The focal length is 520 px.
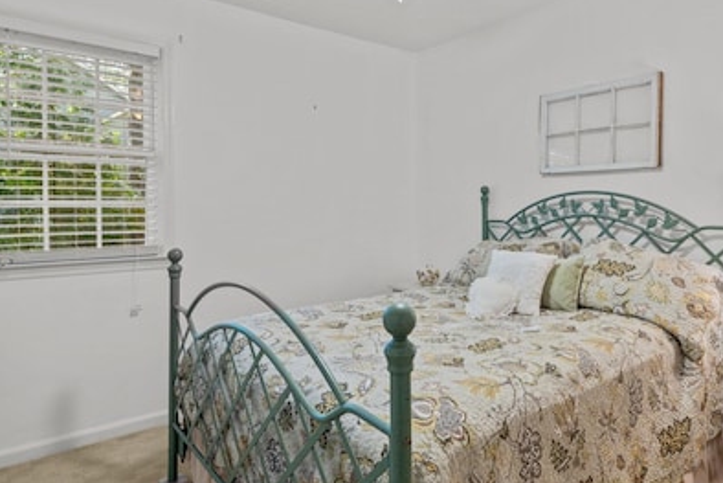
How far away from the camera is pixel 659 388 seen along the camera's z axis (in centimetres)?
194

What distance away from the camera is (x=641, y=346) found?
196cm

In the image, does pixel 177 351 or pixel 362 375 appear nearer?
pixel 362 375

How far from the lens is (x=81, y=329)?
9.86 ft

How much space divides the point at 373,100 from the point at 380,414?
3.16m

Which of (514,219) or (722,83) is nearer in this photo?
(722,83)

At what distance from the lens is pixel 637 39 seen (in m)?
2.78

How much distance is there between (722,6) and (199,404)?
3077 millimetres

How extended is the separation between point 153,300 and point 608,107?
2911 mm

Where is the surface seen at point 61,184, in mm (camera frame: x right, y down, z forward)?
(-1585, -310, 2933)

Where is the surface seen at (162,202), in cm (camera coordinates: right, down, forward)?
(-116, -23, 321)

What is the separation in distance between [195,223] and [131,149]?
1.80 feet

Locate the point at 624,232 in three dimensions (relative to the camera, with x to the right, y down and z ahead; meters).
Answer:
(1.51, -0.05, 2.87)

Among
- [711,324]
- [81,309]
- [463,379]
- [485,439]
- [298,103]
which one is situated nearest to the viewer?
[485,439]

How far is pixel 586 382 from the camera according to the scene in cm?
166

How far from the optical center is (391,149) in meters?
4.22

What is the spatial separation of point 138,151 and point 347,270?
1.65 metres

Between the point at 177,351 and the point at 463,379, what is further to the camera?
the point at 177,351

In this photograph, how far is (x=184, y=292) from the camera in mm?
3304

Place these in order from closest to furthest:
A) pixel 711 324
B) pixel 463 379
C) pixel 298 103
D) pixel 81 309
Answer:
1. pixel 463 379
2. pixel 711 324
3. pixel 81 309
4. pixel 298 103

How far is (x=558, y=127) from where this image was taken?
10.5 feet

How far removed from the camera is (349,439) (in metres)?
1.29

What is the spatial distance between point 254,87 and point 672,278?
2.72 meters
